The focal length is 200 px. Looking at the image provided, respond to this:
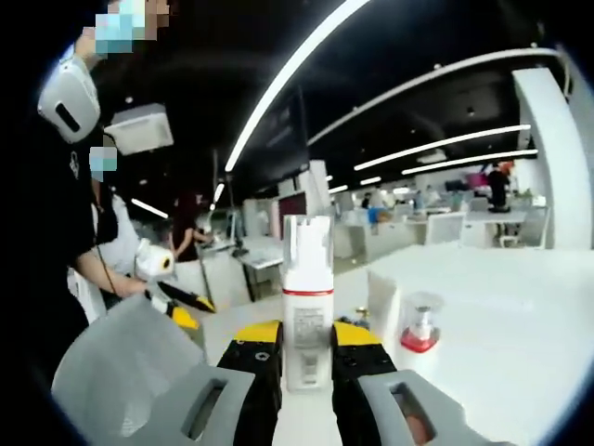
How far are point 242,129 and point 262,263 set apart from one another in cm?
303.6

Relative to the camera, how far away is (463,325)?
0.28 meters

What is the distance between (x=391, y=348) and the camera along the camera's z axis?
174 mm

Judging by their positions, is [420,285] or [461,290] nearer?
[461,290]

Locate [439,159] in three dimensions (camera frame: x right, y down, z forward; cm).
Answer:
(347.2, -196.4, 414.0)

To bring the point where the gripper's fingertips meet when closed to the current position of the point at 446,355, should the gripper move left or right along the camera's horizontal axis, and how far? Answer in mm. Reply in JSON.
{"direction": "right", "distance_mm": 227}

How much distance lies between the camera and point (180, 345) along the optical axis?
11.73 inches

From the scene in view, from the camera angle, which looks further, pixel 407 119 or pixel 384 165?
pixel 384 165

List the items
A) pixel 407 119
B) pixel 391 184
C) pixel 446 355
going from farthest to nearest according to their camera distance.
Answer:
pixel 391 184, pixel 407 119, pixel 446 355

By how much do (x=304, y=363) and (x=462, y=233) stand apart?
205.7cm

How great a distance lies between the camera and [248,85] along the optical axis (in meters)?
1.91

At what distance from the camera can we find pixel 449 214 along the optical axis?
1.45 m

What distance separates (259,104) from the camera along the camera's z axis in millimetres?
2085

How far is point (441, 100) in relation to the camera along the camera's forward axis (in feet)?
7.37

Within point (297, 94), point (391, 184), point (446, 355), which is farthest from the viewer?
point (391, 184)

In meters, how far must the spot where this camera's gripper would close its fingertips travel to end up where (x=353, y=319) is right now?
0.36

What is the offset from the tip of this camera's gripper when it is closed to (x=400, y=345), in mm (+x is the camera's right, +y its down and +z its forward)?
(85, 63, 39)

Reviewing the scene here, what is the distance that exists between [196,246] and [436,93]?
13.282ft

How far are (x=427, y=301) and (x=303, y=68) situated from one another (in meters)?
2.77

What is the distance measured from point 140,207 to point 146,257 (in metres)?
4.79

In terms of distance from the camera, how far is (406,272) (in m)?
0.69

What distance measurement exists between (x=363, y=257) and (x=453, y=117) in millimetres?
3507

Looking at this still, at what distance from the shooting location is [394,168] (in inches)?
189.16

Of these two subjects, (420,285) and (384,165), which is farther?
(384,165)

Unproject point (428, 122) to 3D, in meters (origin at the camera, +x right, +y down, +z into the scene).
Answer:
(2.427, -2.257, 2.996)

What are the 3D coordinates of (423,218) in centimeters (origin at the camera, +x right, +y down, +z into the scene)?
(160.1, -19.9, 241.7)

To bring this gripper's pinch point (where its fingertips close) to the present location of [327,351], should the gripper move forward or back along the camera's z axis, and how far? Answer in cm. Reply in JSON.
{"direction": "back", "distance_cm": 3.1}
